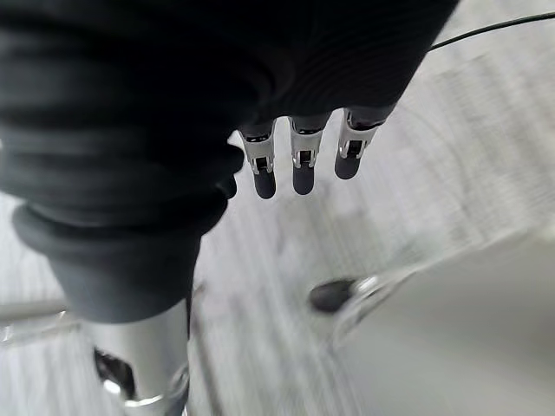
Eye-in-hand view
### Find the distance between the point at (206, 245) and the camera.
approx. 64.3 centimetres

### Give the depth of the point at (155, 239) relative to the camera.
approx. 6.7 centimetres

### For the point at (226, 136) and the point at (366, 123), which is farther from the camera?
the point at (366, 123)

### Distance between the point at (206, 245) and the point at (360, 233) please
approx. 35.0 centimetres

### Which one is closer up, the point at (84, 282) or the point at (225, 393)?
the point at (84, 282)

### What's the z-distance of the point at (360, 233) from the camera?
approx. 59.2 centimetres

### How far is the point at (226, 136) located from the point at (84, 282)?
approx. 5.8 centimetres

